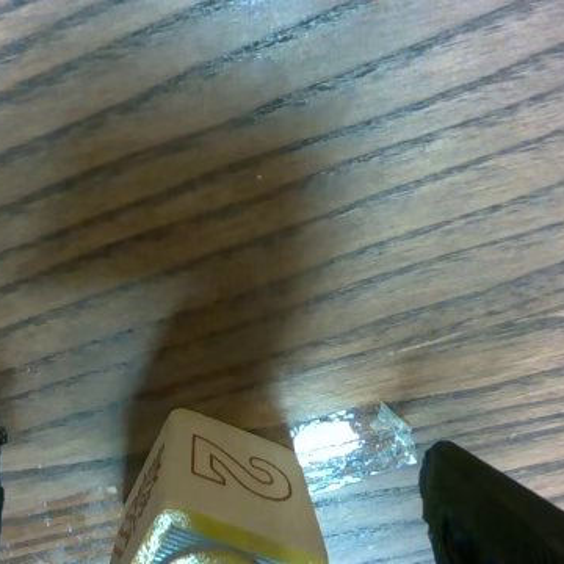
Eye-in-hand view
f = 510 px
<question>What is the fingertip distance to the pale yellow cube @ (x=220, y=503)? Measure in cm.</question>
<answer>1.1 centimetres</answer>
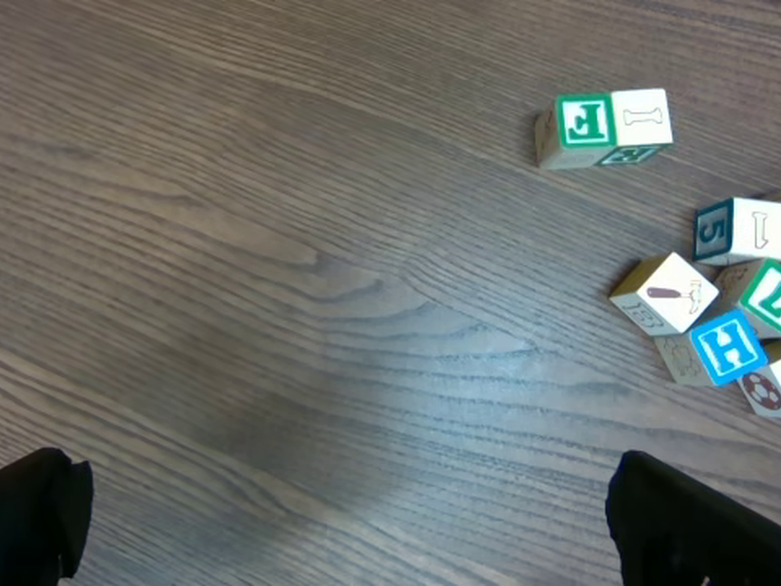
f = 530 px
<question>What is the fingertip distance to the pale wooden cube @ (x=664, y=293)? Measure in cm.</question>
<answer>24.3 centimetres</answer>
